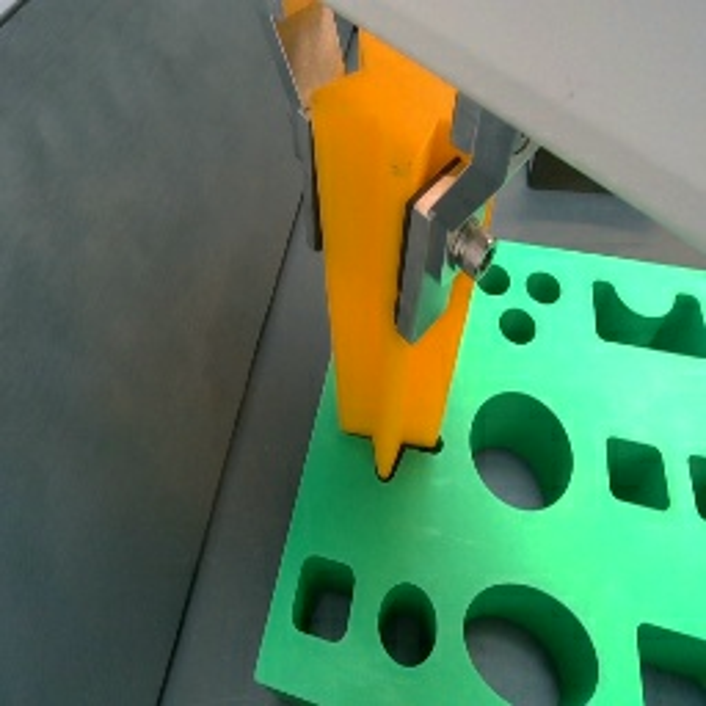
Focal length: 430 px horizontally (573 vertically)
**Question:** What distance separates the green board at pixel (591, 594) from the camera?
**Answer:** 19.5 cm

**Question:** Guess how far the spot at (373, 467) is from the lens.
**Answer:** 23.1 cm

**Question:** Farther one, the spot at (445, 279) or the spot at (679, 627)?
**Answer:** The spot at (679, 627)

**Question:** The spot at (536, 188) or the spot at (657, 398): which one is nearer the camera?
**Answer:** The spot at (657, 398)

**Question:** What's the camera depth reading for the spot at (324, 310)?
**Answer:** 35.0 cm

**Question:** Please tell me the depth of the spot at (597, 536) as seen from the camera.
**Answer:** 20.6 cm

